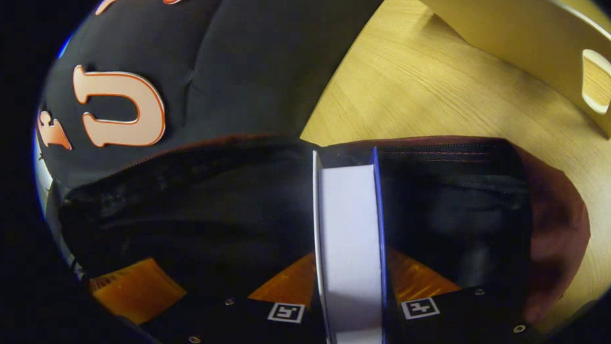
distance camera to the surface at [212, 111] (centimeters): 43.2
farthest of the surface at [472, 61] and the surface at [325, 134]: surface at [325, 134]
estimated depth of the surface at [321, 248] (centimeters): 11.2
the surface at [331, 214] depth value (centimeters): 12.0
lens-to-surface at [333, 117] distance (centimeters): 43.1
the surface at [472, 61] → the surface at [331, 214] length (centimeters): 24.0
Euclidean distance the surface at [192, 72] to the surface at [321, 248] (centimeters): 42.0
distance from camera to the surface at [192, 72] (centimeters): 33.2
